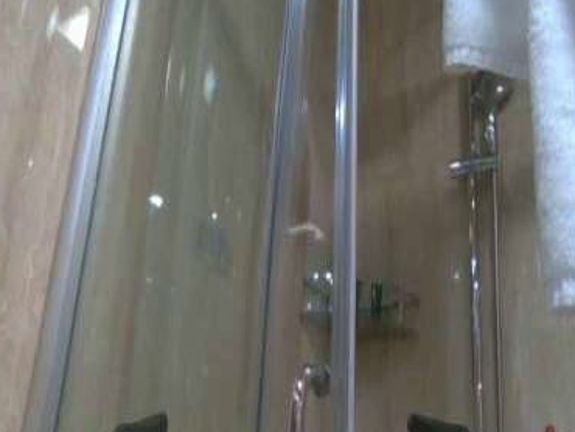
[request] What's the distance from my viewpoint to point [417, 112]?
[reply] 145.0 centimeters
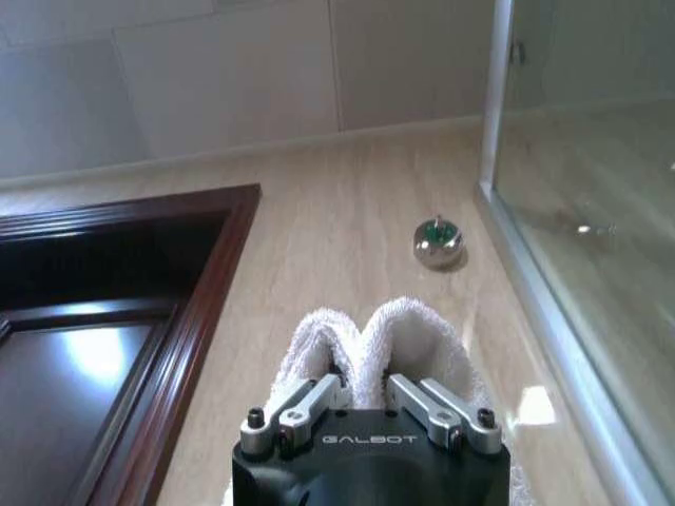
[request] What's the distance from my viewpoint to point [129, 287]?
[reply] 66.9 centimeters
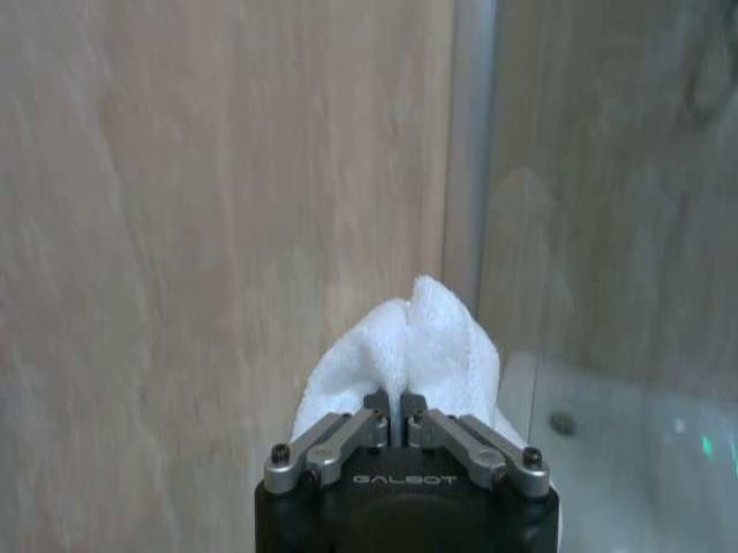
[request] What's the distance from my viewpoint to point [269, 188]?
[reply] 18.6 centimeters
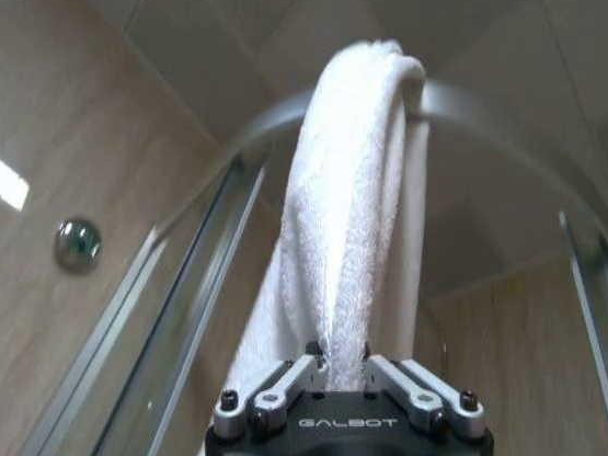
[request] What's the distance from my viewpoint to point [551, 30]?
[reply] 73.5 centimeters
